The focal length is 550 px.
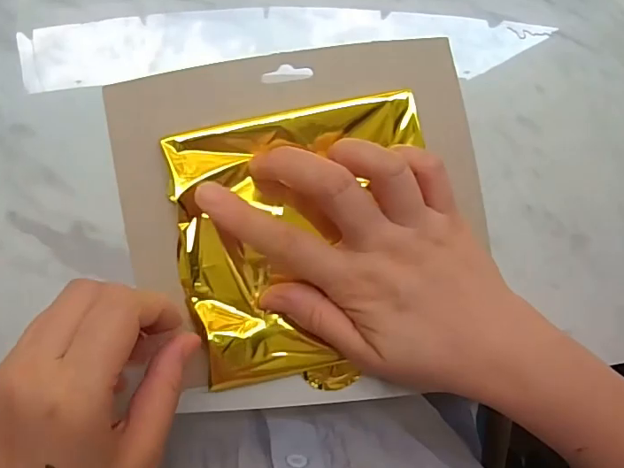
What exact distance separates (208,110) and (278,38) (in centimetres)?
5.5

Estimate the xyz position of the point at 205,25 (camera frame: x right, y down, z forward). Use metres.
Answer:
(-0.055, -0.113, 0.275)

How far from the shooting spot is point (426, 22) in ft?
0.973

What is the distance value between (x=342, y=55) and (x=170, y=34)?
3.67 inches

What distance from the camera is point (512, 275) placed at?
302mm

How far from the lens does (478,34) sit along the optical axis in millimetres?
302

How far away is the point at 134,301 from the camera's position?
205mm

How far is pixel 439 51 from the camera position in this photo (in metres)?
0.298

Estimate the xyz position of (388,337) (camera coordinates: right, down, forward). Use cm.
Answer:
(3.7, 4.8, 25.2)

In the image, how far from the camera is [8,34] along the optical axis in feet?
0.840

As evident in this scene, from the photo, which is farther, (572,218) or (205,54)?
(572,218)

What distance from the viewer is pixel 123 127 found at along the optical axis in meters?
0.268

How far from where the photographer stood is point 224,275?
0.270m

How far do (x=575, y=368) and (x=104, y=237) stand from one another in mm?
265

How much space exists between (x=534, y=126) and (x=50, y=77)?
10.93 inches

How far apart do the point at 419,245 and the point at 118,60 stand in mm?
182

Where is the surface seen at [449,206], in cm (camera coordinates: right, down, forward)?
(7.0, -1.4, 27.0)

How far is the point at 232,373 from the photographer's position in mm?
269

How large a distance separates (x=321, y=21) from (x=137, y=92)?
0.350ft
